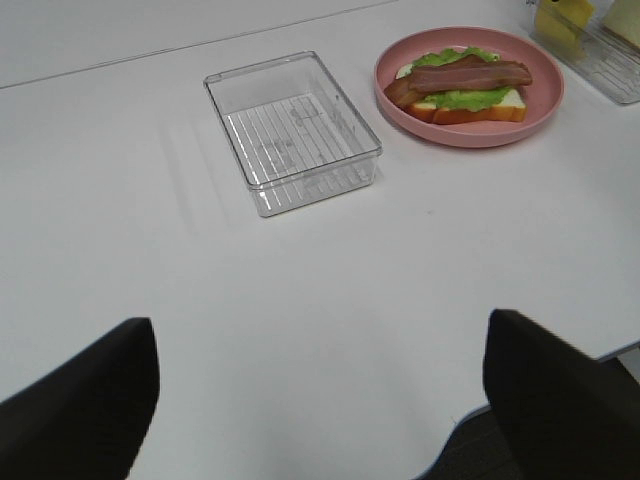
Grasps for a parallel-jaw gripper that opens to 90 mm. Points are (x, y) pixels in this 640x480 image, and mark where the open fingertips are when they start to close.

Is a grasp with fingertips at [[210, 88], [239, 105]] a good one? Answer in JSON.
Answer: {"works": true}

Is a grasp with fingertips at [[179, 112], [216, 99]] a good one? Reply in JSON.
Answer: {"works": false, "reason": "finger_hits_object"}

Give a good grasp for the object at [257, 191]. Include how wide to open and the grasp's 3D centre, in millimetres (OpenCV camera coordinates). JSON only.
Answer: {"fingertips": [[322, 124], [368, 114]], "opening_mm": 52, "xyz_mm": [30, -107, 536]}

